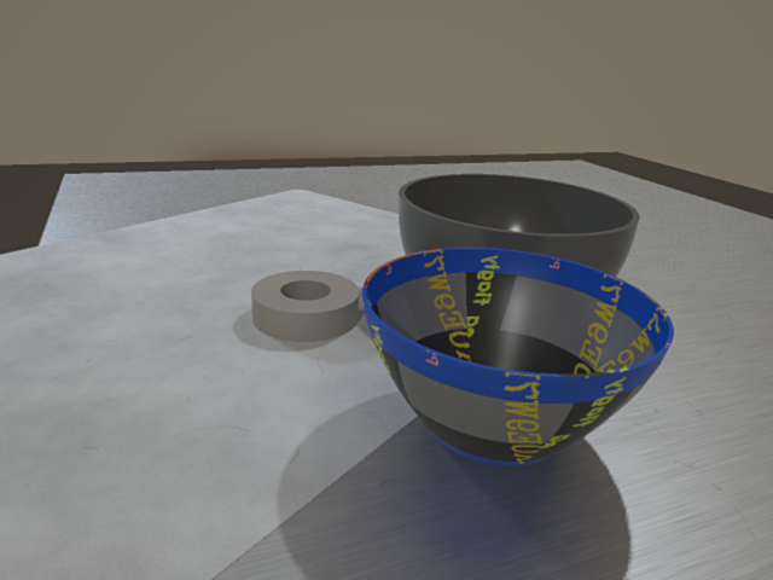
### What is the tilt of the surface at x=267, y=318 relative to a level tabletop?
roughly 90°

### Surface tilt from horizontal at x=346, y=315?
roughly 90°

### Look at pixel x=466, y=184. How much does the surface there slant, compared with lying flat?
roughly 88°

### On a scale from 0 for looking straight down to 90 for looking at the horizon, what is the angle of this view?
roughly 67°

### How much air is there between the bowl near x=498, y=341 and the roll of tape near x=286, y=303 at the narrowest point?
roughly 2.3 in

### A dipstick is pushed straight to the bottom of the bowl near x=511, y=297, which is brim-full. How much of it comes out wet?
roughly 2.4 in

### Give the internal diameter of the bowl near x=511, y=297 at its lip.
roughly 5.1 in

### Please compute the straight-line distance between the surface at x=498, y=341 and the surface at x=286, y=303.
roughly 5.0 in

